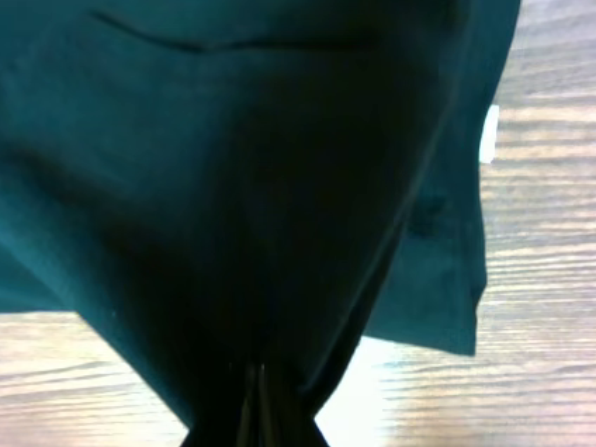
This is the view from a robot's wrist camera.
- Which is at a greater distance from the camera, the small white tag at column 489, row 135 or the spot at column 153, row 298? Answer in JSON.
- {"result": "spot at column 153, row 298"}
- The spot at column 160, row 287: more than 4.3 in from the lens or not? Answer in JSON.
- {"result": true}
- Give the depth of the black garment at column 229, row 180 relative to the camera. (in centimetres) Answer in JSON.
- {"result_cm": 23.5}
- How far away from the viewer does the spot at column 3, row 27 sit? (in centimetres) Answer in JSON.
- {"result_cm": 20.3}
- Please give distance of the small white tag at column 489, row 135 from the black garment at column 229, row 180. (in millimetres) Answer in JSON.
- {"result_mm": 126}
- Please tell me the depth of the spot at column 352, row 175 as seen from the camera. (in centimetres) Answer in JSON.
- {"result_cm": 22.7}
